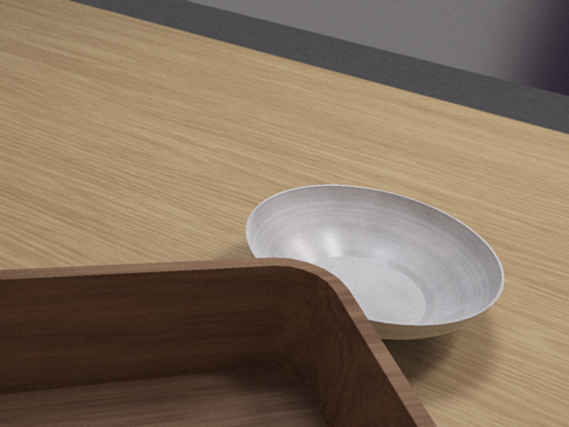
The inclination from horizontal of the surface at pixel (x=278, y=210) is 58°.
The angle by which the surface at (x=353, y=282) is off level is 0°.
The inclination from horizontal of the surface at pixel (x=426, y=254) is 38°.
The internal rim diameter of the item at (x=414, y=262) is 6.9in.
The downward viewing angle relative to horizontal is 28°.
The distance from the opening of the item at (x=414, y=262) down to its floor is 1.6in.
